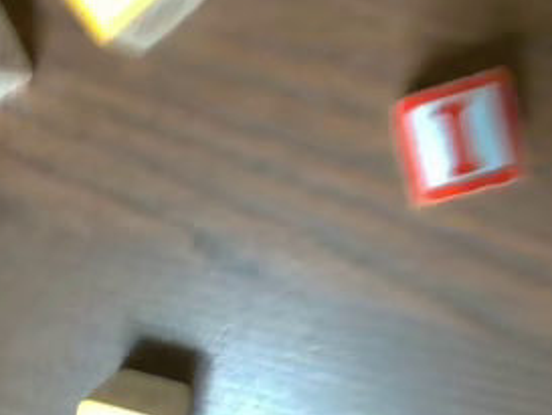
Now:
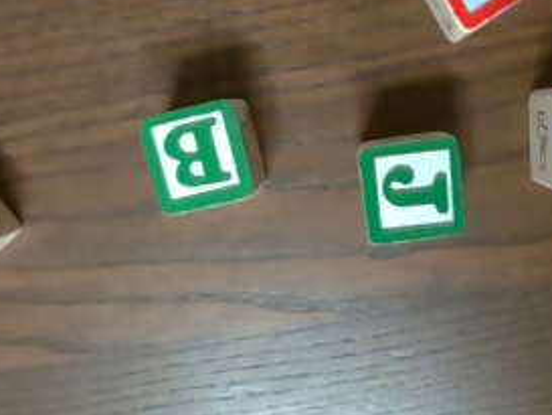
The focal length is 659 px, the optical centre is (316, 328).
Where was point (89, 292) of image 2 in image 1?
[537, 269]
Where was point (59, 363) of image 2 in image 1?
[455, 328]
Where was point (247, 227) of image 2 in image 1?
out of view
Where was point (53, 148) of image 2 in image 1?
out of view
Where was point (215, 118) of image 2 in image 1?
out of view
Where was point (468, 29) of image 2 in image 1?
out of view
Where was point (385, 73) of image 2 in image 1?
out of view
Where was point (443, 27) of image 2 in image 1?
out of view
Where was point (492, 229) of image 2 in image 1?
out of view
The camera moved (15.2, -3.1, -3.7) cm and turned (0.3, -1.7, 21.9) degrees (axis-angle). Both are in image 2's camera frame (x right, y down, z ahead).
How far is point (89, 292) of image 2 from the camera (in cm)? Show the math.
Same point in image 1: (537, 269)
Lens distortion: small
Without the rotation = (537, 269) rotated by (-0.3, 1.7, -21.9) degrees = (521, 189)
Disparity in x = 521 - 89 = 432 px
Pixels from centre = 521 - 316 = 205 px
Depth = (focal length * move right - pixels from centre * move ahead) / disparity = (659 * 15.2 - 205 * (-3.7)) / 432 = (10016.8 - (-758.5)) / 432 = 10775.3 / 432 = 24.9 cm
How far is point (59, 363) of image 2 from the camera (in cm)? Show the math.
Same point in image 1: (455, 328)
Lens distortion: small
Without the rotation = (455, 328) rotated by (-0.3, 1.7, -21.9) degrees = (466, 275)
Disparity in x = 466 - 59 = 407 px
Pixels from centre = 466 - 316 = 150 px
Depth = (focal length * move right - pixels from centre * move ahead) / disparity = (659 * 15.2 - 150 * (-3.7)) / 407 = (10016.8 - (-555)) / 407 = 10571.8 / 407 = 26.0 cm
